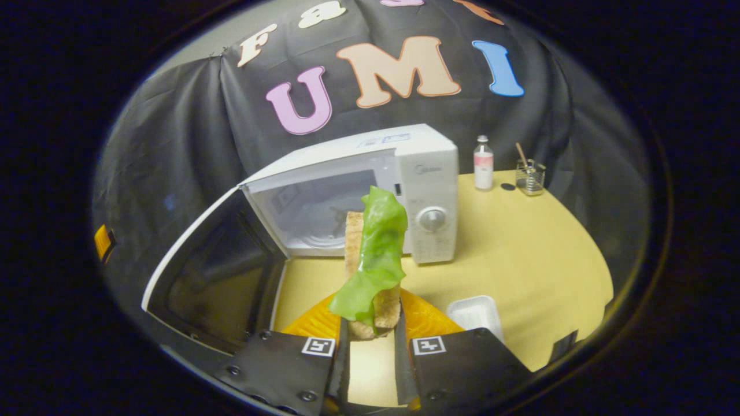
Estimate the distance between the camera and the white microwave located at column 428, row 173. About 9.4 in.
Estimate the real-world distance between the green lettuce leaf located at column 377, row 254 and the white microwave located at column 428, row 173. About 6.8 in.
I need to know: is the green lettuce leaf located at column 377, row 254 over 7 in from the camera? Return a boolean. False
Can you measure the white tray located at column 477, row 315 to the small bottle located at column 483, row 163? About 18.2 in.
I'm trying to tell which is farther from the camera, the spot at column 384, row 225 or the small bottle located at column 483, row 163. The small bottle located at column 483, row 163.
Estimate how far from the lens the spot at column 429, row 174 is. About 9.4 in.
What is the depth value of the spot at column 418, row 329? About 3.2 in.
